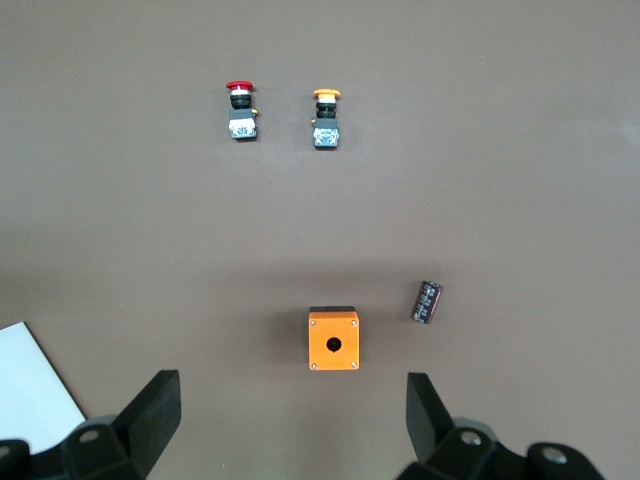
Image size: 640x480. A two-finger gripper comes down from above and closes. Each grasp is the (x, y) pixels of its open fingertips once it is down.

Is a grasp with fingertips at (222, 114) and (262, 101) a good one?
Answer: Yes

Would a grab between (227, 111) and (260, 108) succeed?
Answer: Yes

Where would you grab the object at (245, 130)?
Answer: [[226, 112], [262, 110]]

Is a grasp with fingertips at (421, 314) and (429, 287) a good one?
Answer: No

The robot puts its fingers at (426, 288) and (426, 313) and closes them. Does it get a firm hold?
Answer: No

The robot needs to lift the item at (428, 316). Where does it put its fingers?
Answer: [[411, 296], [439, 305]]

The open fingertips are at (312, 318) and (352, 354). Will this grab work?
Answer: No

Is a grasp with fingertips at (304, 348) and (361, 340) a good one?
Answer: Yes

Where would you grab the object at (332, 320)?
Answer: [[303, 337], [362, 336]]

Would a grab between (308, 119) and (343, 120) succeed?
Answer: Yes

